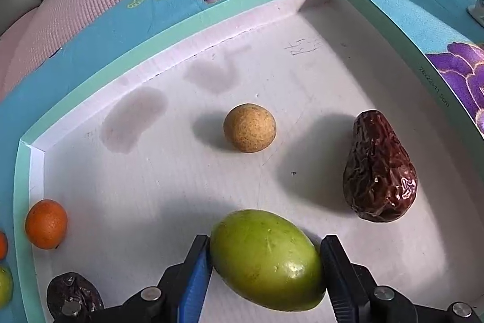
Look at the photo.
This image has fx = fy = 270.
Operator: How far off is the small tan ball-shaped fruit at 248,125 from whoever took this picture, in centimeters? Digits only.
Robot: 13.0
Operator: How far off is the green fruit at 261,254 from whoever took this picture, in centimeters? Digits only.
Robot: 9.5
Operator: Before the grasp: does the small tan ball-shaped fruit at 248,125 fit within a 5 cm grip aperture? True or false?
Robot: true
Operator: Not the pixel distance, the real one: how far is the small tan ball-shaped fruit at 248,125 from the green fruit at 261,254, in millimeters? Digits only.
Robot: 63
